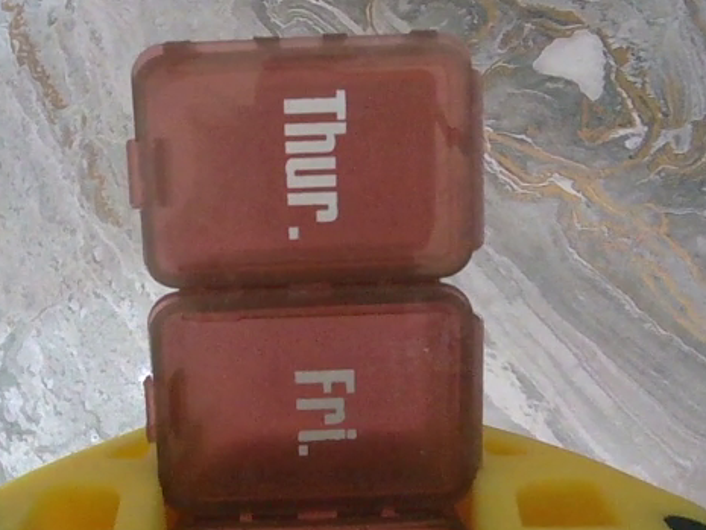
the containers at (308, 304) camera range = 6.8 cm
the spot at pixel (691, 119) camera range = 17.1 cm
the spot at pixel (375, 88) camera range = 6.4 cm
the spot at pixel (624, 251) camera range = 17.4 cm
the spot at pixel (416, 22) camera range = 19.0 cm
the spot at pixel (492, 413) camera range = 18.0 cm
the spot at pixel (32, 523) distance from lens = 6.3 cm
